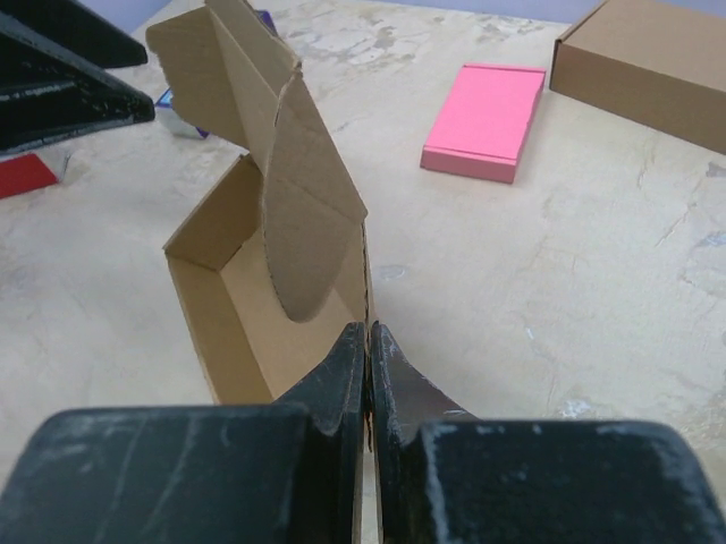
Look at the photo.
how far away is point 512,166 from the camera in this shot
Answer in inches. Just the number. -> 14.3
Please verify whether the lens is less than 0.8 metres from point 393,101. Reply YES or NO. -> YES
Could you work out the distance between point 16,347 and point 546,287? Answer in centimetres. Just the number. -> 44.4
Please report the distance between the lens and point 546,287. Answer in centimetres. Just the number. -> 32.8
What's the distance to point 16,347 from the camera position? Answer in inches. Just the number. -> 15.1
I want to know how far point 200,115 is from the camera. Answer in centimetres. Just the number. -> 27.7
